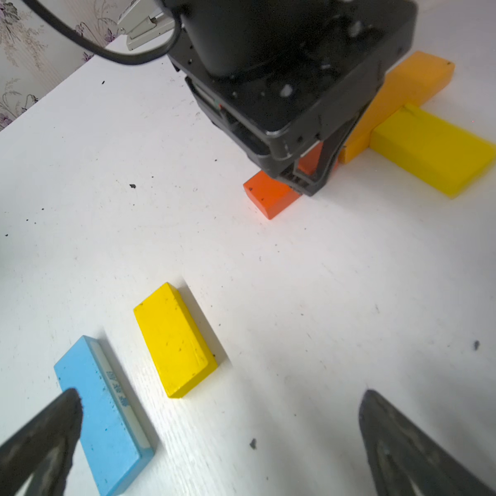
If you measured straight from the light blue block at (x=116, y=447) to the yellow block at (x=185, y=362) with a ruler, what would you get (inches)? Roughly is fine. 2 inches.
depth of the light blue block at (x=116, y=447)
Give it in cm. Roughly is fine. 15 centimeters.
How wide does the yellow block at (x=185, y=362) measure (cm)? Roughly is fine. 3 centimeters.
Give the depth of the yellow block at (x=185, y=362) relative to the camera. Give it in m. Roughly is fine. 0.16 meters.
